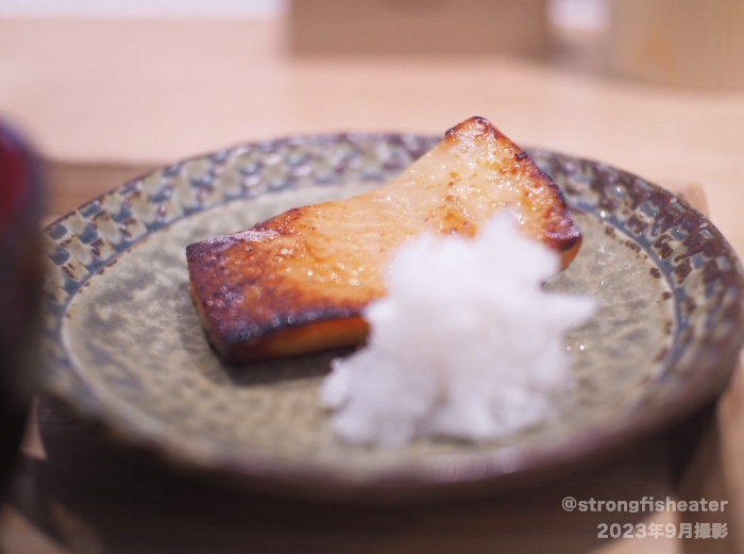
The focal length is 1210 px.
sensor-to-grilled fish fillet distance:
29.7 centimeters.
